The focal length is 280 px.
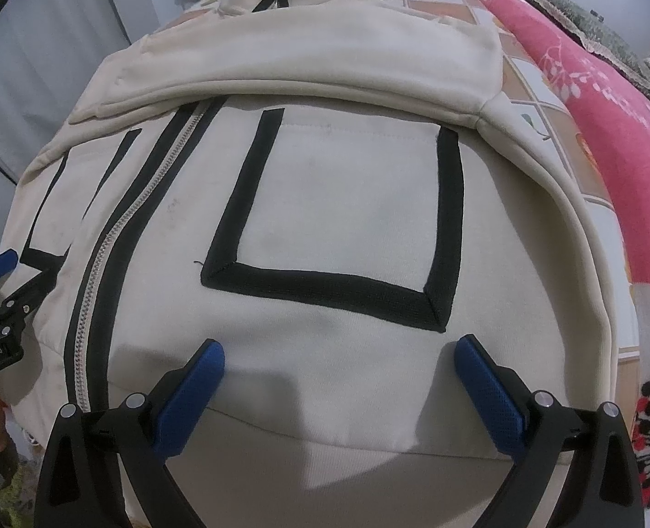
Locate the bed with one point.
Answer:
(548, 112)

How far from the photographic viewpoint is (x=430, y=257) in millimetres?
119

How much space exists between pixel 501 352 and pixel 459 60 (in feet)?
0.675

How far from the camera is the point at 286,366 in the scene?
0.341ft

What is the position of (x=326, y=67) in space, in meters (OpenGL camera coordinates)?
(-0.001, 0.123, -0.146)

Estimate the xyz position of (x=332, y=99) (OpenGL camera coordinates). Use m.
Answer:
(0.004, 0.107, -0.162)

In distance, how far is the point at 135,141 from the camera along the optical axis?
0.551 ft

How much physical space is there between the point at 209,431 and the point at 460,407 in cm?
10.3

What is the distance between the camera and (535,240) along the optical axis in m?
0.116

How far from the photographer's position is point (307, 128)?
153mm

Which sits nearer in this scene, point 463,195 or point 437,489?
point 437,489

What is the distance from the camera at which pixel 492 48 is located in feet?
0.556

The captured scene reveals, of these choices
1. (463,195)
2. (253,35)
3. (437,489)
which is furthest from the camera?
(253,35)

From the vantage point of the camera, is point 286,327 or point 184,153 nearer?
point 286,327

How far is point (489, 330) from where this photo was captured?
0.342ft

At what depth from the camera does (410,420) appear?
9.3 centimetres

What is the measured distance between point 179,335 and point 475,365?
0.389 feet

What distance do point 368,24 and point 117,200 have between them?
0.802 feet
